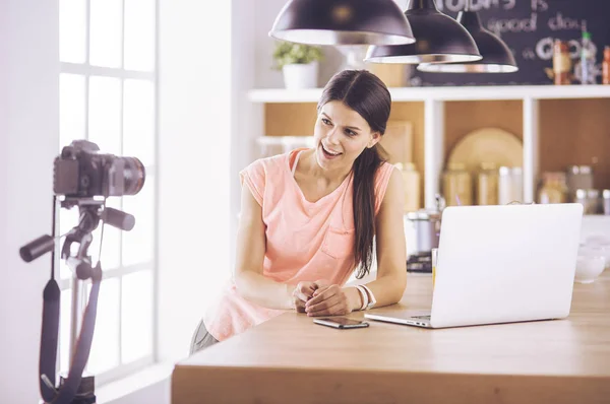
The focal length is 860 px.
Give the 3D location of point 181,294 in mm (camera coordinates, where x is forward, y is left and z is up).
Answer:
(4344, 622, -468)

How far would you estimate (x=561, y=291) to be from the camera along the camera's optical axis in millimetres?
1985

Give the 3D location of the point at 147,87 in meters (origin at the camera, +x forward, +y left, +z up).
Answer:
(4.26, 0.78, 0.57)

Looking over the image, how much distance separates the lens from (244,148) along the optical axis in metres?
4.57

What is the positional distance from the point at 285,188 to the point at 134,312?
201 cm

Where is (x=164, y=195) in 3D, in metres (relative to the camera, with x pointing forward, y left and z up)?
(4.36, 0.71, 0.03)

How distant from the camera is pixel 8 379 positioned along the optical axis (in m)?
2.90

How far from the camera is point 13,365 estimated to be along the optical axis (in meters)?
2.91

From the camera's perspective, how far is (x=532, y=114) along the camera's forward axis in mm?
4426

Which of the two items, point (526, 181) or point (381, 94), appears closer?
point (381, 94)

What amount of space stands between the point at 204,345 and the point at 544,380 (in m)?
1.17

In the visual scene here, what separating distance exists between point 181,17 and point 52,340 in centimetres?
297

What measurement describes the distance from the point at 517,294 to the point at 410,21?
1026 millimetres

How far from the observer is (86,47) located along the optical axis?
3.62 m

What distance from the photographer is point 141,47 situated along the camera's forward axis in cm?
420

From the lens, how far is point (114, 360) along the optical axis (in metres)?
3.96

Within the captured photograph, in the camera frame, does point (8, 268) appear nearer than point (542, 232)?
No

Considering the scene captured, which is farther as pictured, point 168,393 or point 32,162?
point 168,393

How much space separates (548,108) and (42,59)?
2847 mm

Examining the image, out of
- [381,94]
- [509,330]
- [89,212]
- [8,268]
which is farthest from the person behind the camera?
[8,268]

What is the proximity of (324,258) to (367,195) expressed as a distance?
0.21m

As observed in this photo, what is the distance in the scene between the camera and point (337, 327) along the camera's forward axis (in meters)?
1.85

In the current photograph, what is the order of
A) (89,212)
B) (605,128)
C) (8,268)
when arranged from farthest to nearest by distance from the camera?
(605,128) > (8,268) > (89,212)
